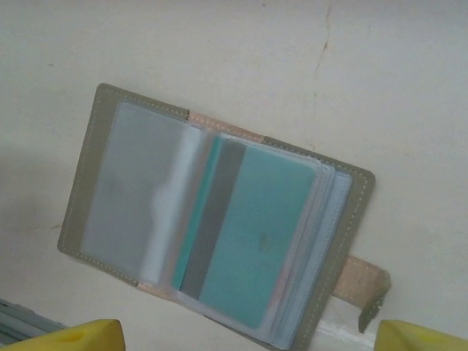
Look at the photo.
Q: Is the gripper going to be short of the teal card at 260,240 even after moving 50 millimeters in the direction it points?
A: yes
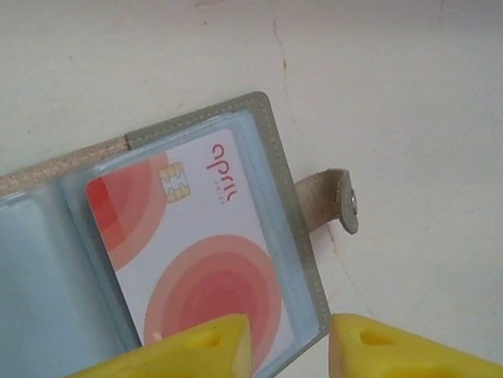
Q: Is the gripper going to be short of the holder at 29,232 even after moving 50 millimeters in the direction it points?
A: no
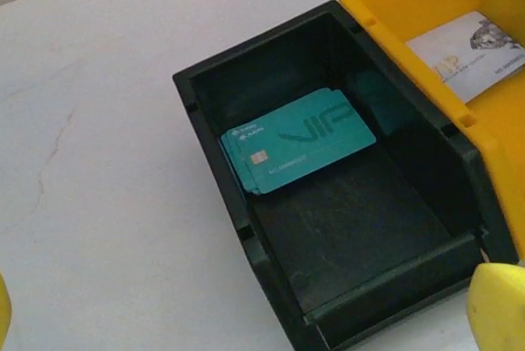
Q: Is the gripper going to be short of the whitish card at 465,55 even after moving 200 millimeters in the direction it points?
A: yes
